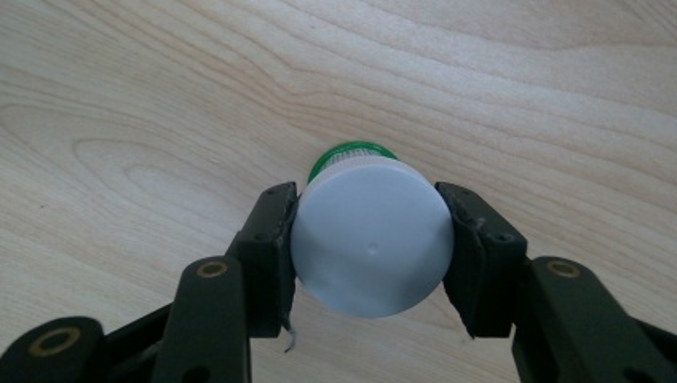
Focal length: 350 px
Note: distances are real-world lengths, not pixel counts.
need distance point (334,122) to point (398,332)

9 centimeters

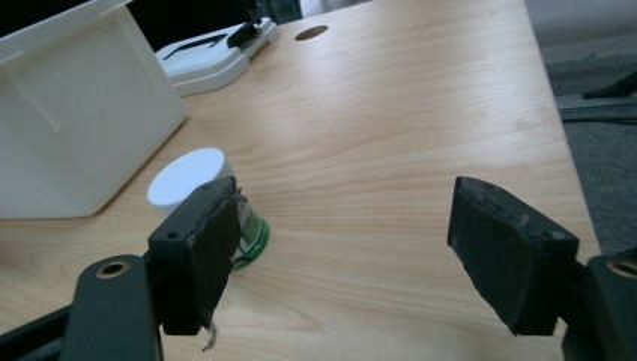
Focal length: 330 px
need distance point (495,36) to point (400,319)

26 centimeters

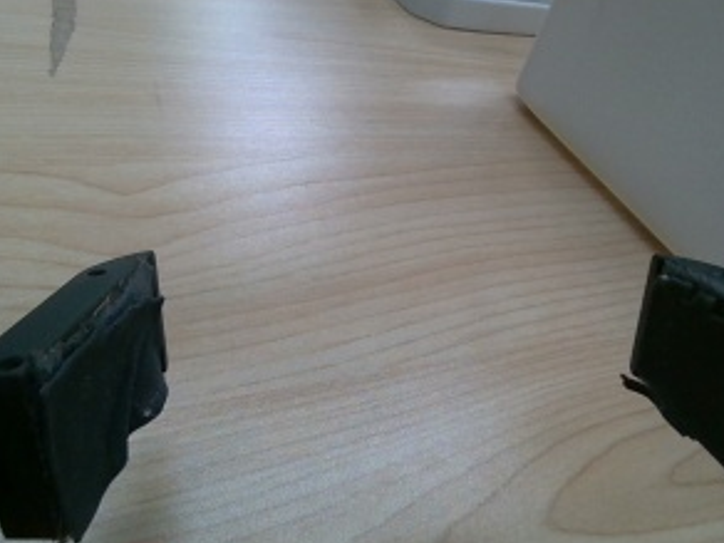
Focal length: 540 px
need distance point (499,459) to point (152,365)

8 centimeters

